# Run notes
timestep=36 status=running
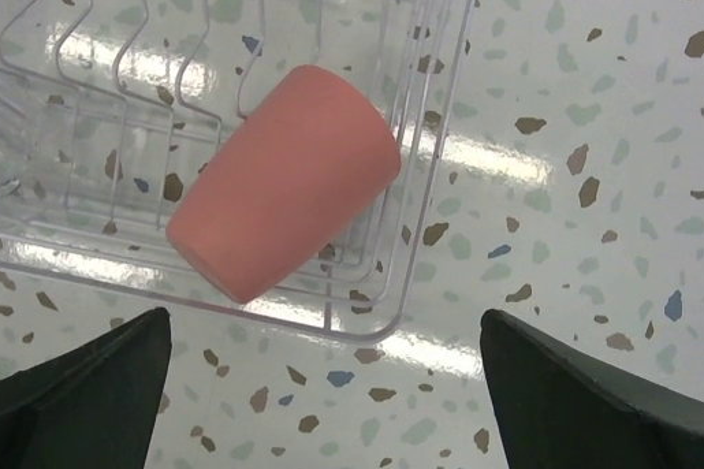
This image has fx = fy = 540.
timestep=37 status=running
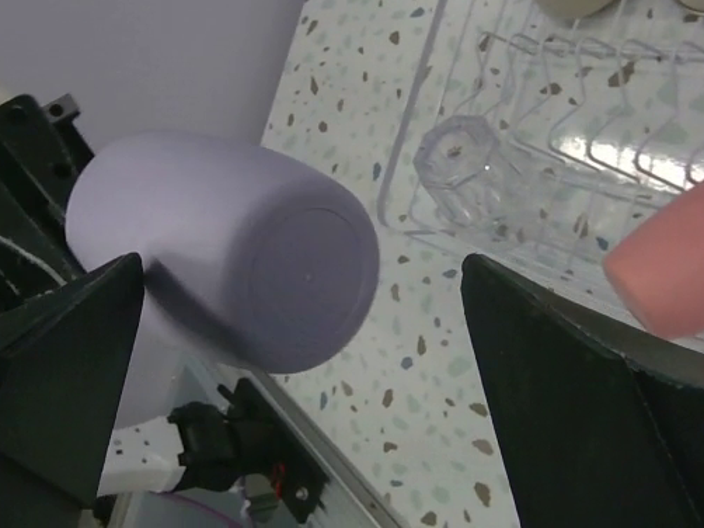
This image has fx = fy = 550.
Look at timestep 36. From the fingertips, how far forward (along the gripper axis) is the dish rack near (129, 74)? about 230 mm
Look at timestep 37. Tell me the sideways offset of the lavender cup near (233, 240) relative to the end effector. left 16 mm
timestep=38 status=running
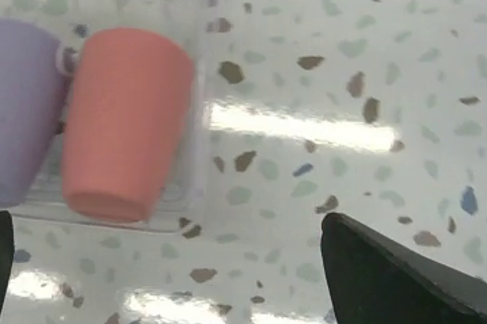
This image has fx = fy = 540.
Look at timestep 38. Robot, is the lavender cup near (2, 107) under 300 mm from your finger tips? yes
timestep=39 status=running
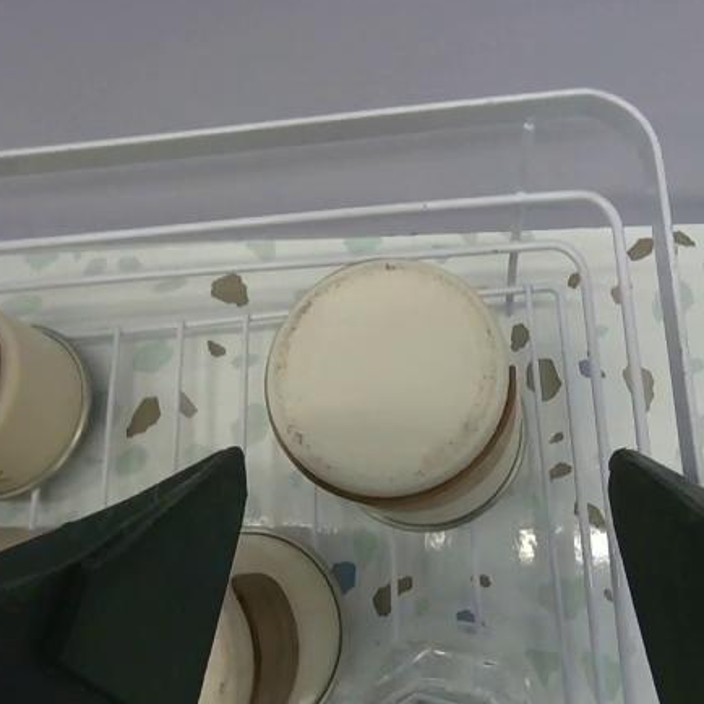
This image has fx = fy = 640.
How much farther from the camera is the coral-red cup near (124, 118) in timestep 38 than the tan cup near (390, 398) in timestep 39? 146 mm
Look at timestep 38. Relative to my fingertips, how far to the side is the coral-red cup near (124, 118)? left 26 mm
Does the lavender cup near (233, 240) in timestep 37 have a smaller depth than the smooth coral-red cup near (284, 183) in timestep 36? yes
